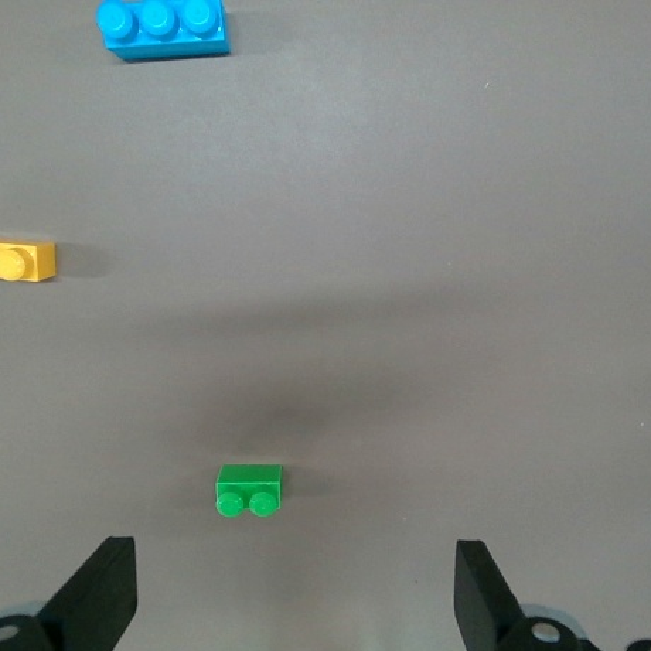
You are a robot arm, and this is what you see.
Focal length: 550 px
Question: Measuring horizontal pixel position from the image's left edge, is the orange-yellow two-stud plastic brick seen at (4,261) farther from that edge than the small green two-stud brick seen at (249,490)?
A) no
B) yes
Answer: A

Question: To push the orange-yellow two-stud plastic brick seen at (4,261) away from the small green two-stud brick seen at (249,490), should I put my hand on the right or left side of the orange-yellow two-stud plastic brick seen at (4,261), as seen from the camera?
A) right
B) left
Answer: A

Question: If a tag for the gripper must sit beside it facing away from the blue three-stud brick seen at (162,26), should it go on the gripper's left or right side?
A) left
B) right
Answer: B

